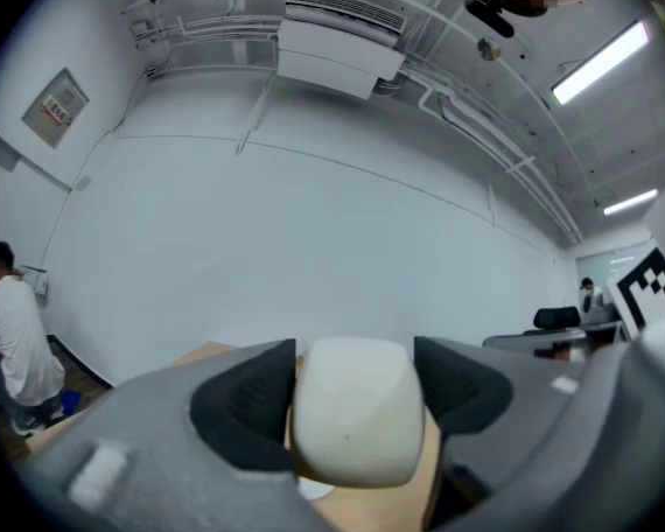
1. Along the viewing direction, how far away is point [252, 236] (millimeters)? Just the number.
969
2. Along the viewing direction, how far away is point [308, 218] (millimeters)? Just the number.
1053
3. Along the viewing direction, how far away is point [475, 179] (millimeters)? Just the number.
1528
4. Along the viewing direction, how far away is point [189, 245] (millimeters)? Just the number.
880
